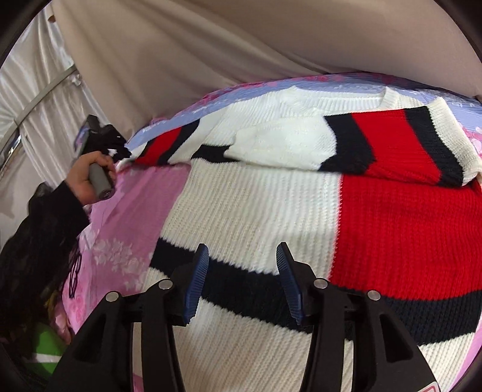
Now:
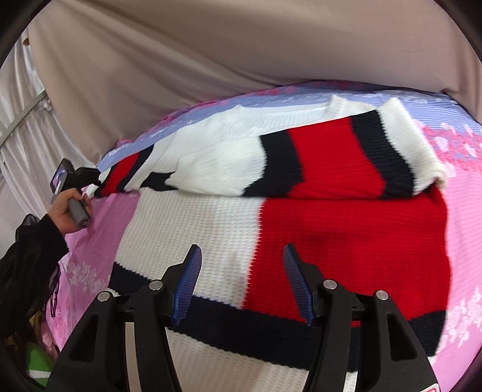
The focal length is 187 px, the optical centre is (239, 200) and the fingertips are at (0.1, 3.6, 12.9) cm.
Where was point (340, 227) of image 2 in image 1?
[411, 206]
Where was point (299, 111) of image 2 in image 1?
[356, 98]
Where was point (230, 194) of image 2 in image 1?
[305, 168]
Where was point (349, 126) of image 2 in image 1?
[404, 118]
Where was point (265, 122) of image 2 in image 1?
[323, 105]
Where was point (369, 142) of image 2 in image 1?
[422, 134]
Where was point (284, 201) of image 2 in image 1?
[362, 178]
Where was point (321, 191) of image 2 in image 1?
[393, 172]
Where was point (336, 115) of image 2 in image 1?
[391, 106]
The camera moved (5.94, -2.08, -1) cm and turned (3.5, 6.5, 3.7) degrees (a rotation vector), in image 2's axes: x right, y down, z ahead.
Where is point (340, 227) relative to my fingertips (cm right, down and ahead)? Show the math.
Same point in image 1: (411, 206)
Lens distortion: too large to triangulate
Depth by eye ≈ 14.9 cm
Right of the camera ≈ 9.0 cm
Down from the camera ≈ 2.4 cm
From the fingertips = (right, down, depth) - fingertips = (9.0, 2.4, 14.9) - (0.1, 3.6, 12.9) = (8.9, -1.2, 2.0) cm
Would closing now pinch that exact spot? no
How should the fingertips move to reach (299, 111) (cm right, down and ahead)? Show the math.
Same point in image 1: (356, 98)
Lens distortion: too large to triangulate
Depth by eye ≈ 28.8 cm
Right of the camera ≈ 10.4 cm
Down from the camera ≈ -15.6 cm
From the fingertips = (right, down, depth) - fingertips = (10.4, -15.6, 28.8) - (0.1, 3.6, 12.9) = (10.3, -19.2, 15.9) cm
Would closing now pinch that exact spot? no
